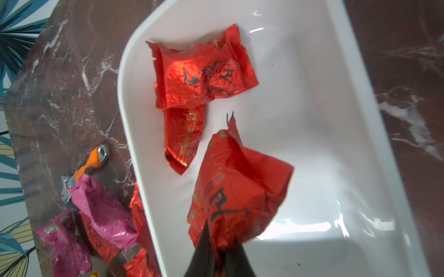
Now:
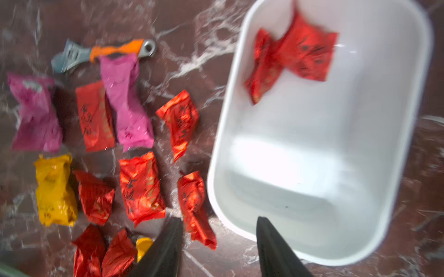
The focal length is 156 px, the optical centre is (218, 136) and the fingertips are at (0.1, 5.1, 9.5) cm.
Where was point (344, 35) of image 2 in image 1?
[242, 21]
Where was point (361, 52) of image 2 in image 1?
[271, 22]
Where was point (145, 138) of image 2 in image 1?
[131, 237]
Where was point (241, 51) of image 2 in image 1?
[131, 137]
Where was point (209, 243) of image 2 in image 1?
out of view
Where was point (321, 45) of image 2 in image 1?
[213, 60]
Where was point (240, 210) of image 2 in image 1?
out of view
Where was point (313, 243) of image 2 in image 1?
out of view
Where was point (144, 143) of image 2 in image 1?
[134, 240]
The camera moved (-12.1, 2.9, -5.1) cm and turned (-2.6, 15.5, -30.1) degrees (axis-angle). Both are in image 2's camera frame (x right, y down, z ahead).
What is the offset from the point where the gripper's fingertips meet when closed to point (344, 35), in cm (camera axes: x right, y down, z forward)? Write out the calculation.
In image 1: (242, 21)
Lens distortion: small
Corrected for the turn = (242, 21) rotated by (2.6, -15.5, 30.1) degrees = (257, 33)
Shift in x = 257 - 344 = -87 px
Pixels from centre = 257 - 218 = 39 px
Depth = (focal length * move right - pixels from centre * move ahead) / shift = (156 * (-12.1) - 39 * (-5.1)) / (-87) = (-1887.6 - (-198.9)) / (-87) = -1688.7 / (-87) = 19.4 cm
Right of the camera ≈ 15.7 cm
Down from the camera ≈ -11.7 cm
From the fingertips = (right, down, depth) - fingertips = (15.7, -11.7, 19.4) - (0.1, 5.1, 9.5) = (15.6, -16.8, 9.9) cm
Between the fingers? no
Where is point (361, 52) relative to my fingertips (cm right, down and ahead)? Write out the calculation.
In image 1: (271, 22)
Lens distortion: small
Corrected for the turn = (271, 22) rotated by (2.6, -15.5, 30.1) degrees = (277, 52)
Shift in x = 277 - 361 = -84 px
Pixels from centre = 277 - 218 = 59 px
Depth = (focal length * move right - pixels from centre * move ahead) / shift = (156 * (-12.1) - 59 * (-5.1)) / (-84) = (-1887.6 - (-300.9)) / (-84) = -1586.7 / (-84) = 18.9 cm
Right of the camera ≈ 17.4 cm
Down from the camera ≈ -9.5 cm
From the fingertips = (right, down, depth) - fingertips = (17.4, -9.5, 18.9) - (0.1, 5.1, 9.5) = (17.3, -14.6, 9.4) cm
Between the fingers? no
